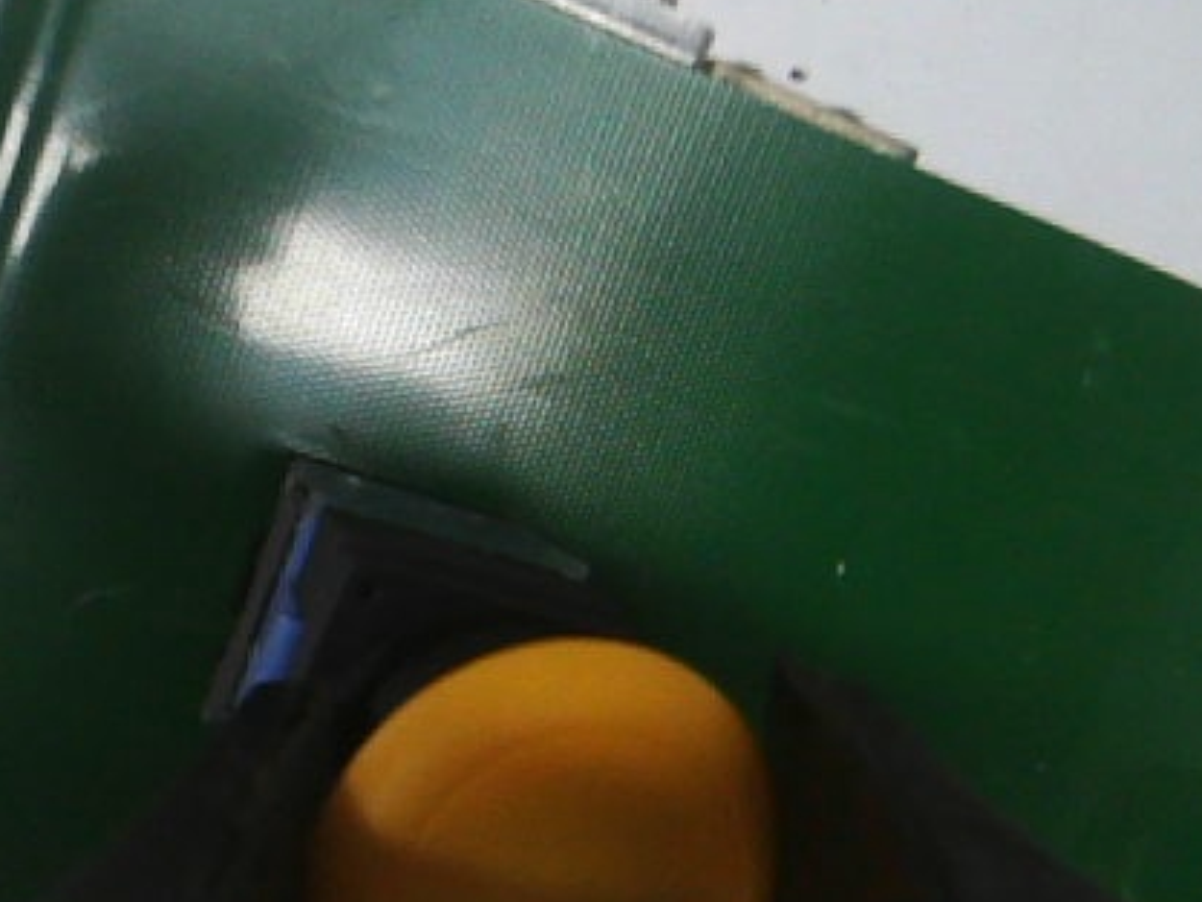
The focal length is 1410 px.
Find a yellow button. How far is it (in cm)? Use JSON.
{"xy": [540, 871], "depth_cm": 10.9}
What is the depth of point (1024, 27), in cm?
26.2
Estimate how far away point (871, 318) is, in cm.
18.7
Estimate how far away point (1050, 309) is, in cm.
19.3
